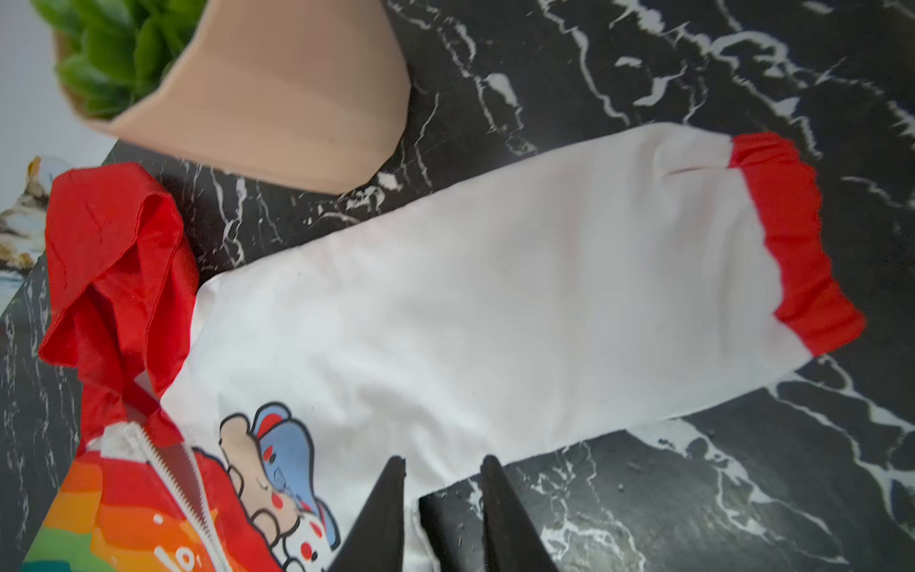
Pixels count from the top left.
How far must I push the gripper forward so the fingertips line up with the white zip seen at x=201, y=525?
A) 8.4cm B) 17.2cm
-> A
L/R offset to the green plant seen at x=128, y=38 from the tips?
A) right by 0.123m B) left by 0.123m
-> B
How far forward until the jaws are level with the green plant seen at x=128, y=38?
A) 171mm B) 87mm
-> B
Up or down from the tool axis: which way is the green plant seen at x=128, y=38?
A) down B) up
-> B
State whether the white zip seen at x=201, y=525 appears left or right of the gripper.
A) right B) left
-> B
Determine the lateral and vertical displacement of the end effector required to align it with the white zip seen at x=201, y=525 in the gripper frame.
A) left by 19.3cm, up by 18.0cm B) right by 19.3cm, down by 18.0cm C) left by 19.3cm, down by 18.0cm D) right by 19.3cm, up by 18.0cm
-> C
